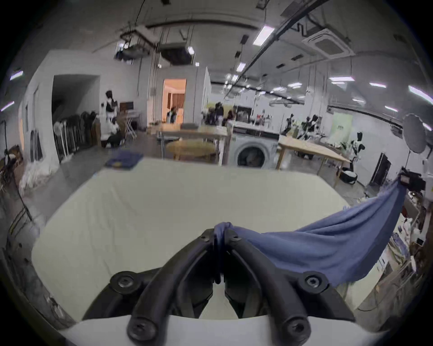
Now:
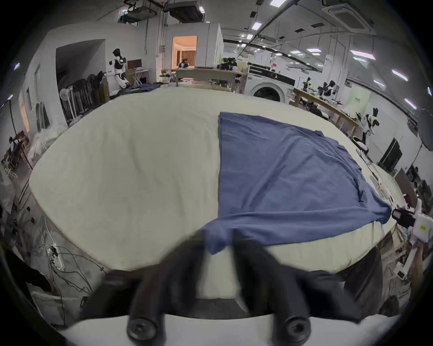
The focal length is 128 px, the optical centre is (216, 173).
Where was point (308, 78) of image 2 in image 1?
[292, 115]
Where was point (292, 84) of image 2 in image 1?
[277, 138]
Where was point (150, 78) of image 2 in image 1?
[140, 122]
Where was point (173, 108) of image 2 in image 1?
[152, 219]
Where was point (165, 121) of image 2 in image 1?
[145, 247]
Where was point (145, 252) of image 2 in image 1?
out of view
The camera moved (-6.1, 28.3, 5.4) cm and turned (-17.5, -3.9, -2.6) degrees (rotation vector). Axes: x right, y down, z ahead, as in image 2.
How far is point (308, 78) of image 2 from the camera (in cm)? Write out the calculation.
Match in image 1: (292, 115)
Lens distortion: too large to triangulate
Depth by eye ≈ 394.5 cm
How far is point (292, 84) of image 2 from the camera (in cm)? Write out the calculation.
Match in image 1: (277, 138)
Lens distortion: too large to triangulate
Depth by eye ≈ 109.2 cm
